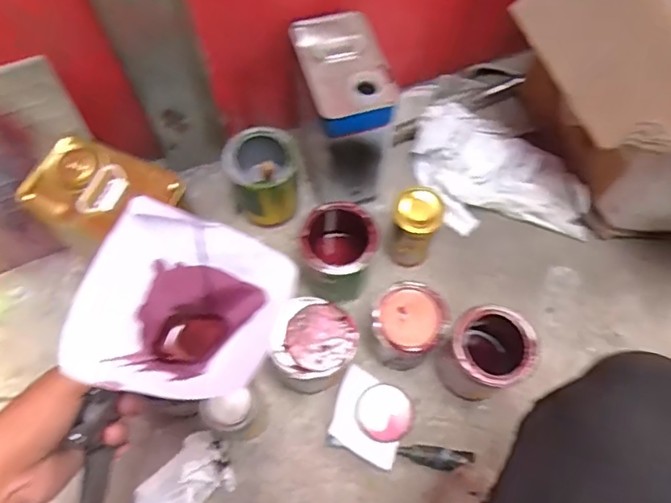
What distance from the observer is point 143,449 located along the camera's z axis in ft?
2.338

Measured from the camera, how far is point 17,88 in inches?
24.39

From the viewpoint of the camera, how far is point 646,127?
0.621 meters

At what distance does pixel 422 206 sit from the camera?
710 millimetres

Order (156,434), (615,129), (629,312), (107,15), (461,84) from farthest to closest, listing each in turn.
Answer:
(461,84)
(629,312)
(156,434)
(615,129)
(107,15)

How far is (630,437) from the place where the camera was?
35.6cm

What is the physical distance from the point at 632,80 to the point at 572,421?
17.95 inches

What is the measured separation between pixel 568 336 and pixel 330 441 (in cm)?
38.9

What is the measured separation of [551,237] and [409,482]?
436 millimetres

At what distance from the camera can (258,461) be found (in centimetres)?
71.6

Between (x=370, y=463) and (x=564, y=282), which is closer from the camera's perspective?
(x=370, y=463)

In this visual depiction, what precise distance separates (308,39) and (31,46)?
888 mm

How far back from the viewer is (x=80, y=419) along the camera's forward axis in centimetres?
36.3

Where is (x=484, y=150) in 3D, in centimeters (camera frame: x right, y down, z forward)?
(26.0, -17.7, 90.5)

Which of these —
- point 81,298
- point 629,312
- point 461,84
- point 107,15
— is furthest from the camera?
point 461,84

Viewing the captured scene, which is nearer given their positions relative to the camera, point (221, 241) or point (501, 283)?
point (221, 241)

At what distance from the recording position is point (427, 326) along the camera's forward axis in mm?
683

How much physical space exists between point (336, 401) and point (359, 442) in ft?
0.207

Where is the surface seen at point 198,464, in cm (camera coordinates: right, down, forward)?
(-17.3, 27.0, 65.7)

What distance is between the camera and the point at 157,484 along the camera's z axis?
691mm

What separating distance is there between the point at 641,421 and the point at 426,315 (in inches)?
13.70

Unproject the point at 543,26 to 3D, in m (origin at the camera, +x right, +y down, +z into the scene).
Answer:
(0.274, -0.298, 0.685)

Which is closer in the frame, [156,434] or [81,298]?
[81,298]
